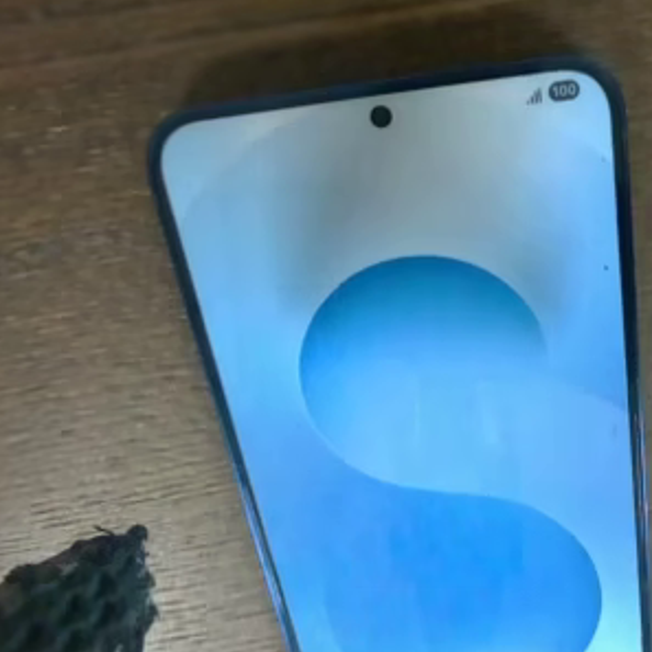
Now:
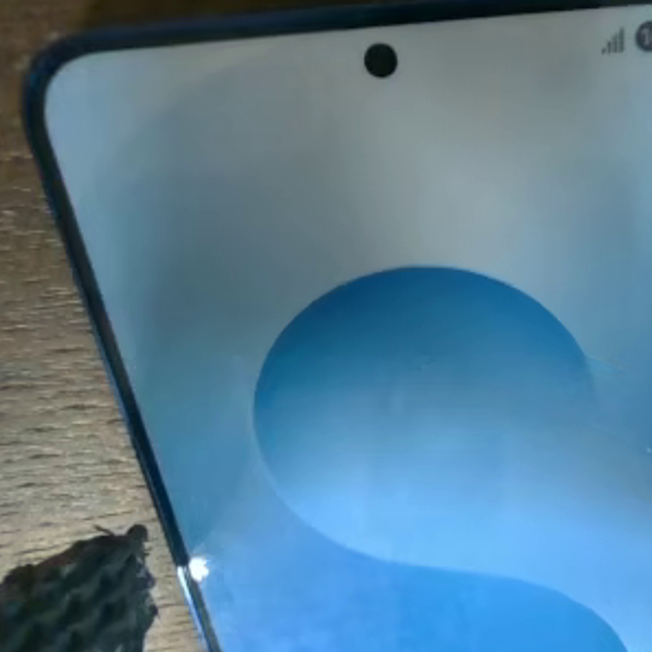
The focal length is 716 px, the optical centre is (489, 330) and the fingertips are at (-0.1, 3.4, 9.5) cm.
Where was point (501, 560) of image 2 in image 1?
[488, 483]
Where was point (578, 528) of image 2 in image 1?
[545, 454]
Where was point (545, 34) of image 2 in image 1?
[489, 93]
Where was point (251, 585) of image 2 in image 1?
[299, 510]
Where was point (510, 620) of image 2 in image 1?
[499, 534]
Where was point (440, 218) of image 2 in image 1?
[425, 221]
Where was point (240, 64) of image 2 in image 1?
[288, 124]
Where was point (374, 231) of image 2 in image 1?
[381, 233]
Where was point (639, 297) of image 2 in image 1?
[571, 272]
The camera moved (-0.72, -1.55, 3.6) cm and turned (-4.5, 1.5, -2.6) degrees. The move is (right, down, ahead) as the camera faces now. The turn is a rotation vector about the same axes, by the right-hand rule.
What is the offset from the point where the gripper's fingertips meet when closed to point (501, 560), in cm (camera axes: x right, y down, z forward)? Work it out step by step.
In image 1: (488, 483)
Lens distortion: small
Without the rotation = (488, 483) rotated by (4.5, -1.5, 2.6) degrees = (464, 425)
Disparity in y = 425 − 560 = -135 px
Pixels from centre = 425 − 330 = 95 px
Depth = (focal length × move down − pixels from centre × move ahead) / disparity = (716 × (-1.55) − 95 × 3.6) / (-135) = (-1109.8 − 342) / (-135) = -1451.8 / (-135) = 10.8 cm
Right of the camera = (x − centre x) × depth / focal length = (501 − 489) × 10.8 / 716 = 0.2 cm
Down from the camera = (y − centre y) × depth / focal length = (560 − 330) × 10.8 / 716 = 3.5 cm
Offset = (right, down, depth) − fingertips = (0.2, 3.5, 10.8) − (-0.1, 3.4, 9.5) = (0.3, 0.1, 1.3) cm
Between the fingers? maybe
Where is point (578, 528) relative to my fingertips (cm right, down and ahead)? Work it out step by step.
In image 1: (545, 454)
Lens distortion: small
Without the rotation = (545, 454) rotated by (4.5, -1.5, 2.6) degrees = (521, 399)
Disparity in y = 399 − 528 = -129 px
Pixels from centre = 399 − 330 = 69 px
Depth = (focal length × move down − pixels from centre × move ahead) / disparity = (716 × (-1.55) − 69 × 3.6) / (-129) = (-1109.8 − 248.4) / (-129) = -1358.2 / (-129) = 10.5 cm
Right of the camera = (x − centre x) × depth / focal length = (578 − 489) × 10.5 / 716 = 1.3 cm
Down from the camera = (y − centre y) × depth / focal length = (528 − 330) × 10.5 / 716 = 2.9 cm
Offset = (right, down, depth) − fingertips = (1.3, 2.9, 10.5) − (-0.1, 3.4, 9.5) = (1.4, -0.5, 1.0) cm
Between the fingers? maybe
